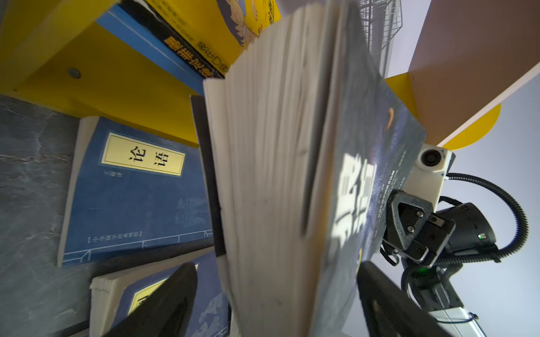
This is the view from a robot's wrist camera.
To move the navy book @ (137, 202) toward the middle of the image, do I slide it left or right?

right

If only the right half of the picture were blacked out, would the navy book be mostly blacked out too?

no

